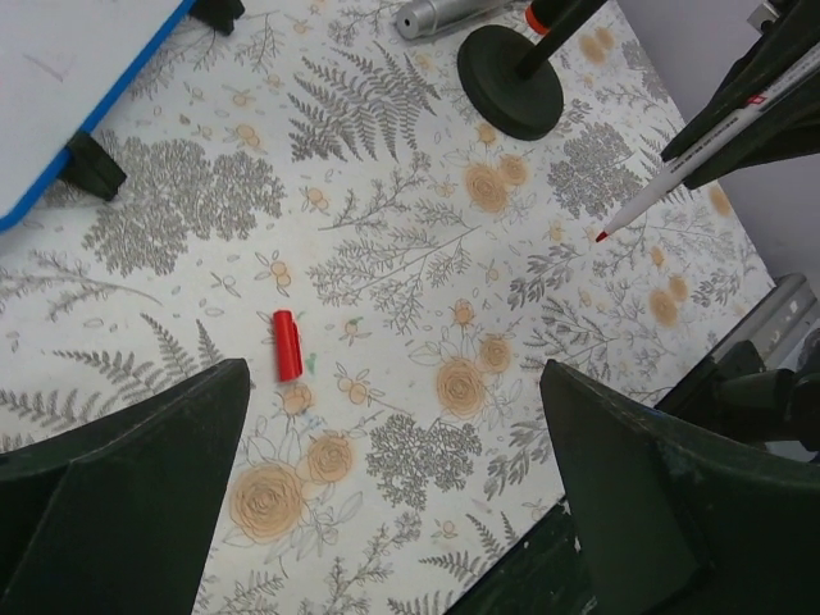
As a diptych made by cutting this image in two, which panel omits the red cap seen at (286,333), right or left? right
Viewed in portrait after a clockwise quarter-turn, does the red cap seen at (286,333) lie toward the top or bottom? top
